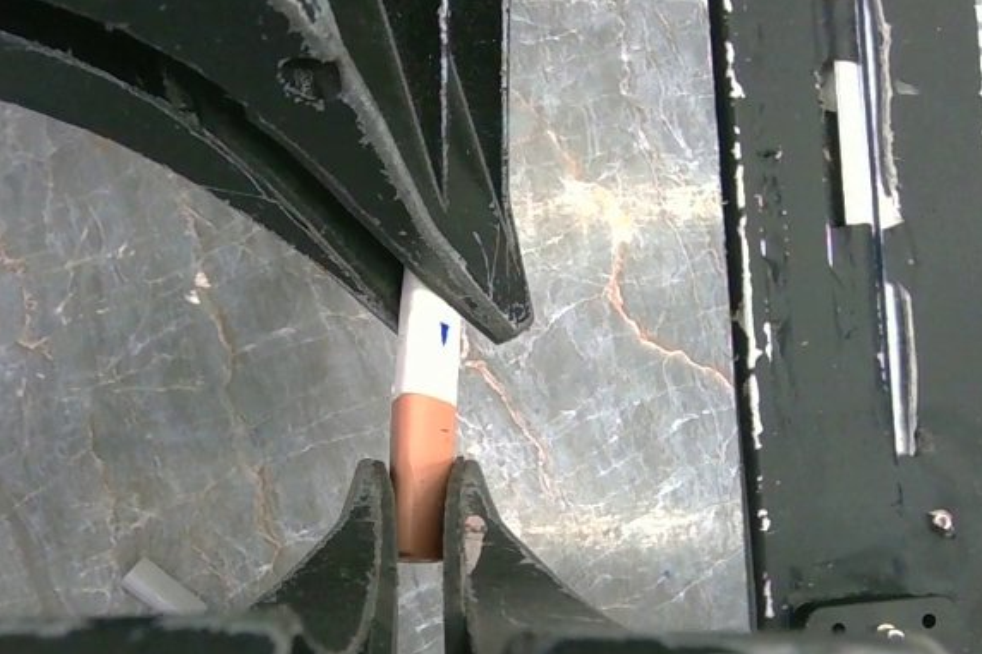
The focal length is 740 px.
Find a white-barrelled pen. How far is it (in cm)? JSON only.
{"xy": [426, 375], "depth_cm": 13.8}
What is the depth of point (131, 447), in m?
0.273
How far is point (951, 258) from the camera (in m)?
0.311
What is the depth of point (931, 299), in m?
0.310
